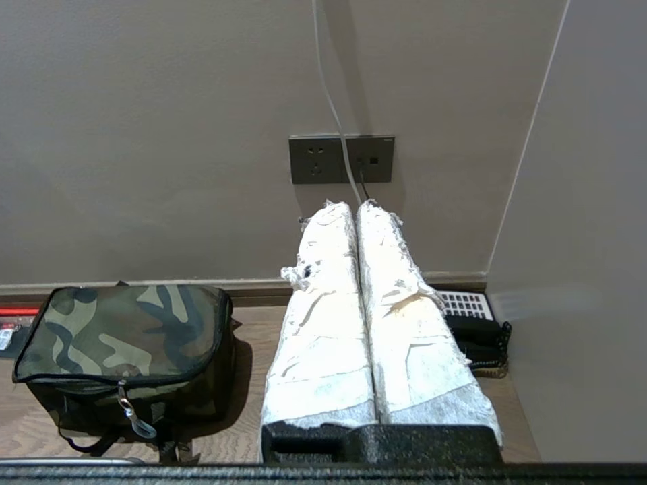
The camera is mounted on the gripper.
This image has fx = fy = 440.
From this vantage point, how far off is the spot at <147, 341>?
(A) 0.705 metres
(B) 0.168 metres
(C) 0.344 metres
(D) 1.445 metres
A

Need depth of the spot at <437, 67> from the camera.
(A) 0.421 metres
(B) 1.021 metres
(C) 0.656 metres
C

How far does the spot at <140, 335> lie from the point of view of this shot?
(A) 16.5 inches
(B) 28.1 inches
B

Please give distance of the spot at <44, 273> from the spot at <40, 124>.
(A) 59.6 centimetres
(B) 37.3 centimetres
B

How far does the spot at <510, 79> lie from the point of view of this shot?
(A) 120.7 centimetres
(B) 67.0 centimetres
B

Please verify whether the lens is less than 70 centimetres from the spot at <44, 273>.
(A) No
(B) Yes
A

